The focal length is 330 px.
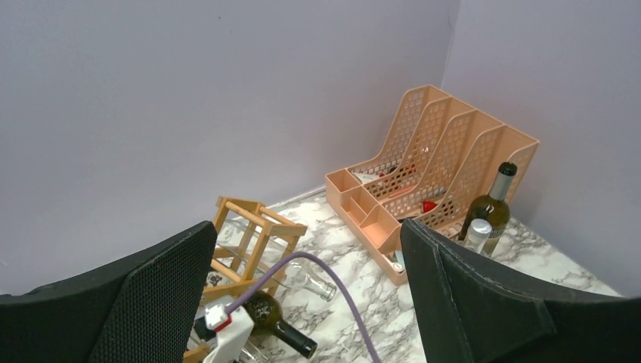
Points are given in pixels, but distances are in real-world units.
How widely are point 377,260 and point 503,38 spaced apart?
619mm

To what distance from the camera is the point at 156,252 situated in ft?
0.330

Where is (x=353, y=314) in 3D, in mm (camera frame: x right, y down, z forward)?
(61, 264, 667)

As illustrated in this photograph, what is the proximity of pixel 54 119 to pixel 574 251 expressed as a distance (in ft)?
3.750

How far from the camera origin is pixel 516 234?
82.5 centimetres

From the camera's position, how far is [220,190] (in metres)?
0.812

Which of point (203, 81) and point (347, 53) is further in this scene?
point (347, 53)

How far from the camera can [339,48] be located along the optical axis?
749 mm

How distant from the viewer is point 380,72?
84.7 centimetres

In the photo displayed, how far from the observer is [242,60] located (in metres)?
0.656

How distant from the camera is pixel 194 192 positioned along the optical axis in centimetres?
77.8

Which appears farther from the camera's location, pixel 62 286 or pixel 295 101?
pixel 295 101

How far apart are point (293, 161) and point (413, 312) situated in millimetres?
466

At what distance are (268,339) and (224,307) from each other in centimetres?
35.9

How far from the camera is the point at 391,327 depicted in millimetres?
647

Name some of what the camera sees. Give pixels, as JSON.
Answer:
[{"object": "rack", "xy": [253, 227]}]

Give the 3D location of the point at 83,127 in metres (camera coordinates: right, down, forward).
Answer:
(-0.433, -0.105, 0.585)

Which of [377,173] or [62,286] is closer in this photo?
[62,286]
